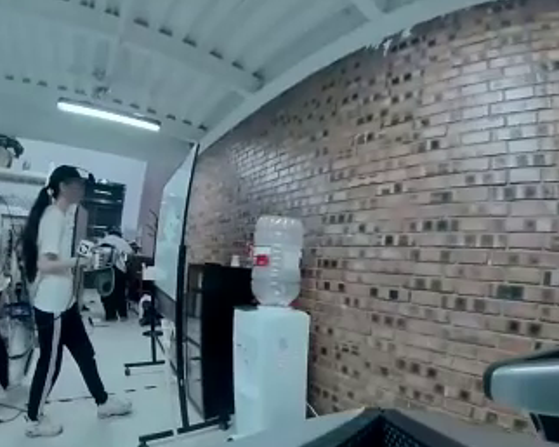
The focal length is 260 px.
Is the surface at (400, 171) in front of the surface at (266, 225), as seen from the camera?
yes
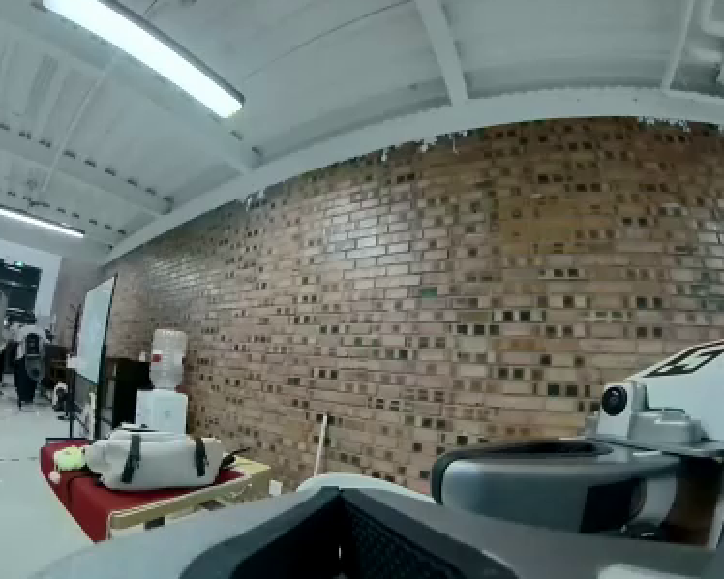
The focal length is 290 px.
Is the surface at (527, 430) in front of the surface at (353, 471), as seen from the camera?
yes
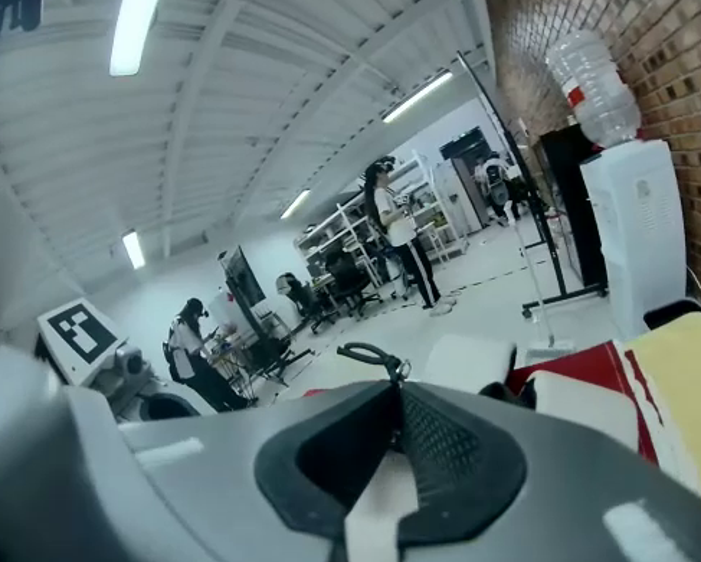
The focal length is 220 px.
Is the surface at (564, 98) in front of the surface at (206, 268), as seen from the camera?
yes
